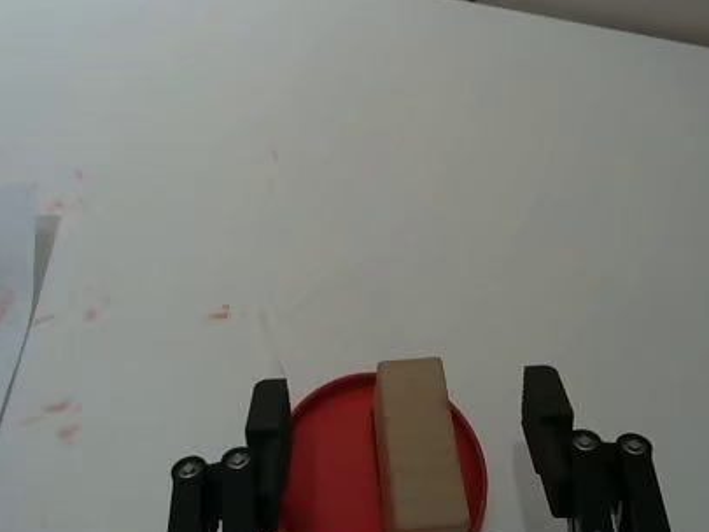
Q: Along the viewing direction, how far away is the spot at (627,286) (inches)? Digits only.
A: 10.6
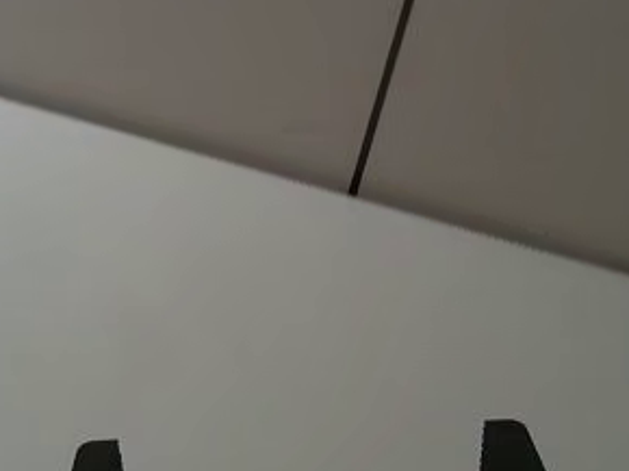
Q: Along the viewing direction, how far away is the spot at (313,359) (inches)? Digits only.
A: 13.5
